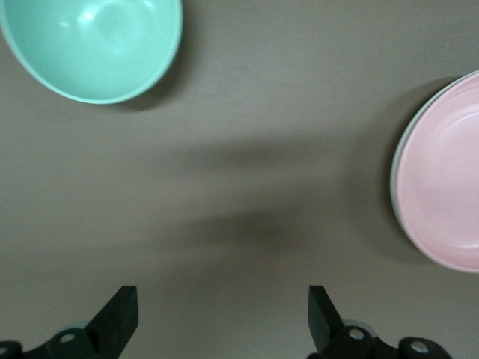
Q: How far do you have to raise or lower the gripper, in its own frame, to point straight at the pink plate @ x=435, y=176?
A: up 58 millimeters
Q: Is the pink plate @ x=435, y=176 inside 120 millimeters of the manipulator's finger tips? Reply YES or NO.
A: NO
